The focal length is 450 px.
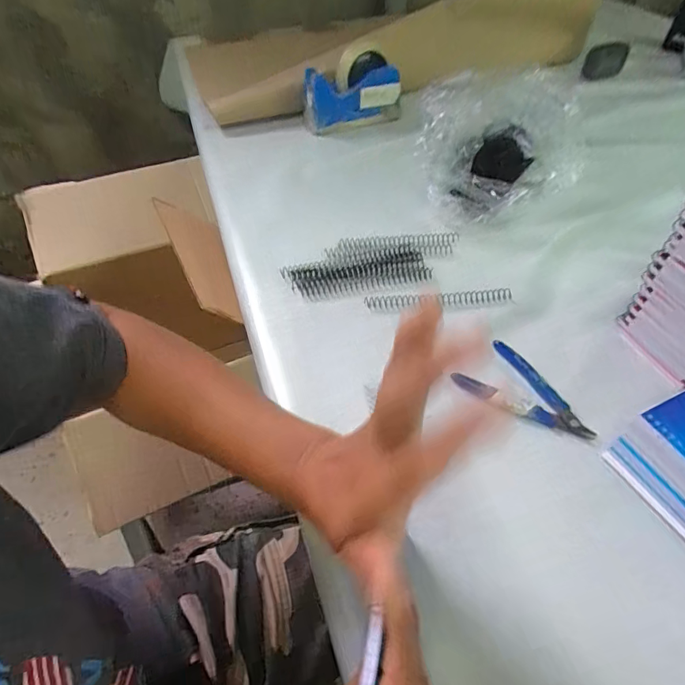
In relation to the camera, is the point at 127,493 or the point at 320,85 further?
the point at 320,85

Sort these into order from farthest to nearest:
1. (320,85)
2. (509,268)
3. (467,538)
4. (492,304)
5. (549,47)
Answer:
1. (549,47)
2. (320,85)
3. (509,268)
4. (492,304)
5. (467,538)

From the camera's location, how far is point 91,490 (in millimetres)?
521

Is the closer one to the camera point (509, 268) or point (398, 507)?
point (398, 507)

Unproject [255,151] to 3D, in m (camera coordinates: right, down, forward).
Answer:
(-0.145, -0.318, 0.742)

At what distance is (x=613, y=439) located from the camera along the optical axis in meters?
0.37

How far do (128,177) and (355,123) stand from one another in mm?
383

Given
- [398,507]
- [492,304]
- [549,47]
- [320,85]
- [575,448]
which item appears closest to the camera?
[398,507]

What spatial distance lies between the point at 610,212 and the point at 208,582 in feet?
2.09

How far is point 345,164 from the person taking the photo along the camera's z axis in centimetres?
70.4

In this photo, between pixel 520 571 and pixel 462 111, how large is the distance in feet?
1.66

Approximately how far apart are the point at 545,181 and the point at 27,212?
2.472 ft

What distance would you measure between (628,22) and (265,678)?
6.437ft

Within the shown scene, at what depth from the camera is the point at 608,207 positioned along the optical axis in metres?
0.58

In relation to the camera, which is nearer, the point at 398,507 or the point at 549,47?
the point at 398,507

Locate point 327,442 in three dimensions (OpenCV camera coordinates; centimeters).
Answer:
(-0.9, 5.9, 26.4)

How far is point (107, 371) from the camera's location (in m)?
0.28

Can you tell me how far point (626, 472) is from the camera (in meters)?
0.36

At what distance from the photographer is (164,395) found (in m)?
0.30

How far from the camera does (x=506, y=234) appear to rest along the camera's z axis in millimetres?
569

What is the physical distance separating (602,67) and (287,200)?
0.69m

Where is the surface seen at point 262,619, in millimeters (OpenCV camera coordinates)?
(-72, 251, 405)

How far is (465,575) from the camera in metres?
0.32
